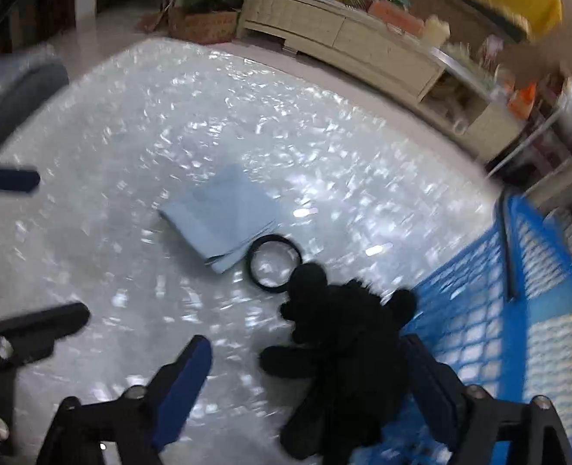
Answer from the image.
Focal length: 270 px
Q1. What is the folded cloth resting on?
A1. The shiny, pale tabletop

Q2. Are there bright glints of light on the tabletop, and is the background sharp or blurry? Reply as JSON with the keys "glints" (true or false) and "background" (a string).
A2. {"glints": true, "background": "blurry"}

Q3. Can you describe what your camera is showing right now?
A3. A dark plush toy, a black ring and a folded light blue-grey cloth are on a shiny, pale tabletop, with a blue-edged object on the right and blurry furniture in the background.

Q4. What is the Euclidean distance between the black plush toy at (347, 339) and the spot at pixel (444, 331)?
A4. Close to 8 cm.

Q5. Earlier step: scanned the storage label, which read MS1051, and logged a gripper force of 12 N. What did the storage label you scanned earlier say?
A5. The storage label read MS1051.

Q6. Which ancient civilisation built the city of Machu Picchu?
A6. The Inca

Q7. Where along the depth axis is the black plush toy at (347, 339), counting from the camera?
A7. 13 cm, roughly.

